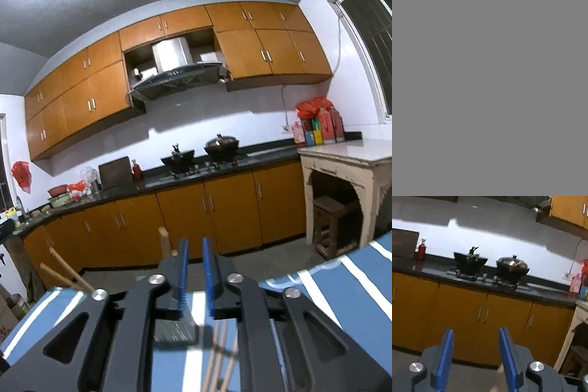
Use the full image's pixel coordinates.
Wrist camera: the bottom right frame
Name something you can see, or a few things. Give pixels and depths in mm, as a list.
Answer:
- kitchen counter [433,270]: 1447 mm

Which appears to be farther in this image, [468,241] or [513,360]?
[468,241]

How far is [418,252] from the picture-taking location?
5.775 feet

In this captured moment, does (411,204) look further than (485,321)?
Yes

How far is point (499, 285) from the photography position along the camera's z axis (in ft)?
4.845

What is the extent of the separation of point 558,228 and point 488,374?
1.707m

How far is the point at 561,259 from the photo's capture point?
2004 millimetres

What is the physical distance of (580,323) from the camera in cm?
135.7

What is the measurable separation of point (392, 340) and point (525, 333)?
118.6cm

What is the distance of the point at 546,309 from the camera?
1.491 metres

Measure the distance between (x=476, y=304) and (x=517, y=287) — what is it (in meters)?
0.374

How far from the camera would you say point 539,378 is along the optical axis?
73 mm

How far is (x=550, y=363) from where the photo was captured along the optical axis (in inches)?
64.77

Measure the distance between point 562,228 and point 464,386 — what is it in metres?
1.842

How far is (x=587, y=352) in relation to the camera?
1282 millimetres

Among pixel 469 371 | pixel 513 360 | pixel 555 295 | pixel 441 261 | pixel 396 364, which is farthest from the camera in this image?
pixel 441 261

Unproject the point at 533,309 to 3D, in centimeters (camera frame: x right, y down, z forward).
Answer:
(36.4, 12.9, 148.1)

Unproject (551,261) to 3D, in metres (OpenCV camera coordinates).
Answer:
(0.717, -0.375, 1.995)
